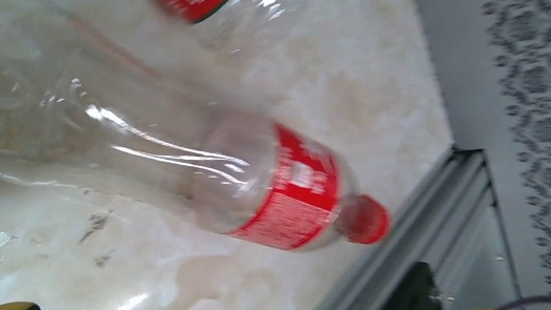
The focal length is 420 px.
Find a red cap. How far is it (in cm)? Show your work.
Location: (363, 219)
Edges: (349, 240), (379, 203)
Apparent span = sqrt((379 - 349)^2 + (240 - 203)^2) = 48 px
Physical span: about 3.1 cm
Distance = focal length * physical span / apparent span = 420 * 3.1 / 48 = 27.1 cm
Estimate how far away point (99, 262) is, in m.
0.19
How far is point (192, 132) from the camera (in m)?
0.23
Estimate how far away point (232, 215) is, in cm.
18.4
